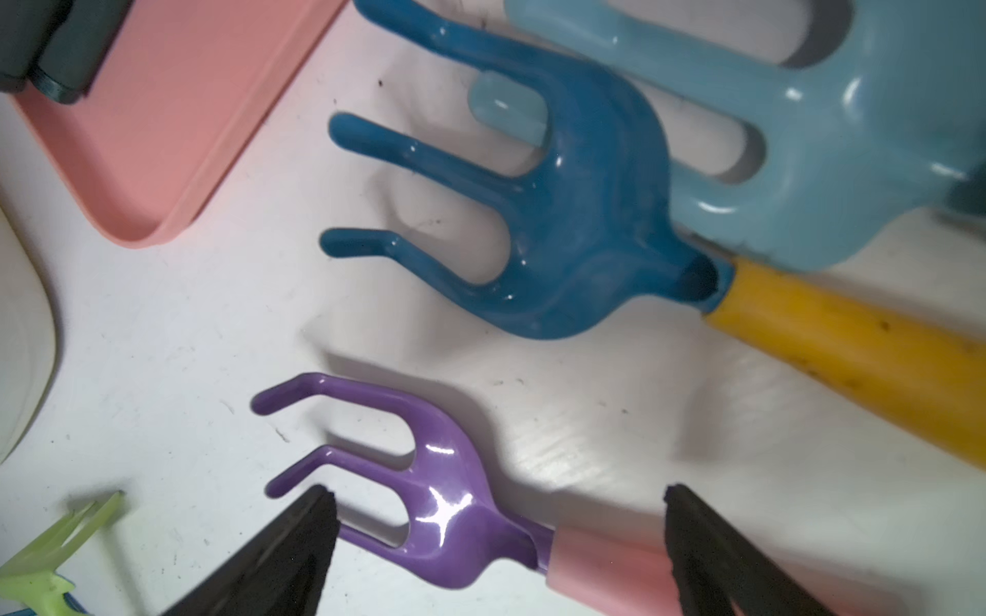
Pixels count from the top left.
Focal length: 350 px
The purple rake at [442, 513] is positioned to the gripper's left.
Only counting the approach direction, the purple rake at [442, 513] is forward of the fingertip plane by 0.02 m.
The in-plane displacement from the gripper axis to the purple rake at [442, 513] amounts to 0.02 m left and 0.04 m down.
